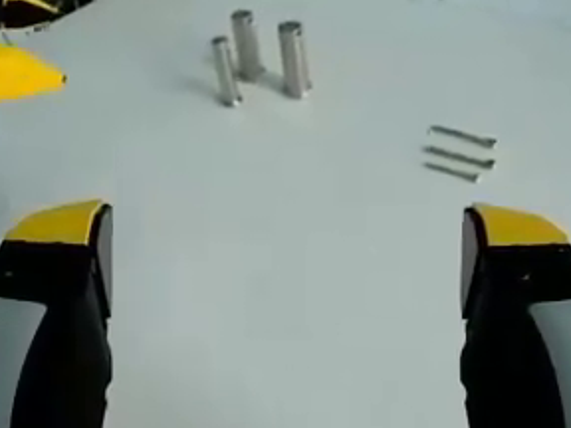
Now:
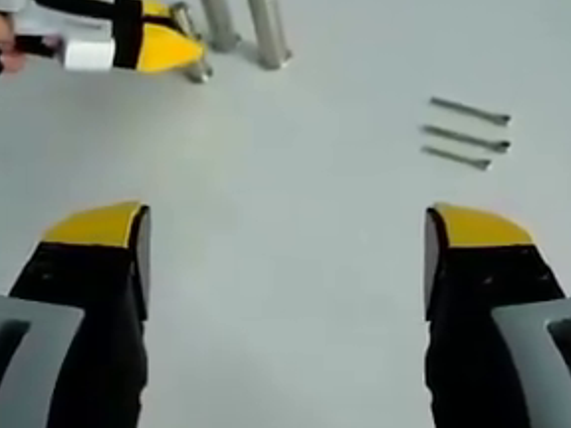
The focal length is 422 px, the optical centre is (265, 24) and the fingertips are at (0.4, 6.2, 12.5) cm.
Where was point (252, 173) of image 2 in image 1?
[282, 183]
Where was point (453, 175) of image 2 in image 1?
[449, 186]
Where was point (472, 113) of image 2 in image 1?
[465, 138]
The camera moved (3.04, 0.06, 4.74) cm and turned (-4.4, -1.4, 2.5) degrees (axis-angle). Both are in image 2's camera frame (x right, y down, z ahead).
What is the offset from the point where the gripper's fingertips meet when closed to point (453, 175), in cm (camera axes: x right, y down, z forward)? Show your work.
Match in image 1: (449, 186)
Lens distortion: too large to triangulate
Depth: about 19.9 cm
Right of the camera: about 10.0 cm
Down from the camera: about 8.1 cm
From the fingertips = (right, down, depth) - fingertips = (10.0, 8.1, 19.9) - (0.4, 6.2, 12.5) = (9.6, 1.9, 7.4) cm
Would the fingertips close on that exact spot? no
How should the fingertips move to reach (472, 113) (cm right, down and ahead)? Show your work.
Match in image 1: (465, 138)
Lens distortion: too large to triangulate
Depth: about 23.2 cm
Right of the camera: about 12.7 cm
Down from the camera: about 5.5 cm
From the fingertips = (right, down, depth) - fingertips = (12.7, 5.5, 23.2) - (0.4, 6.2, 12.5) = (12.3, -0.7, 10.7) cm
Would the fingertips close on that exact spot? no
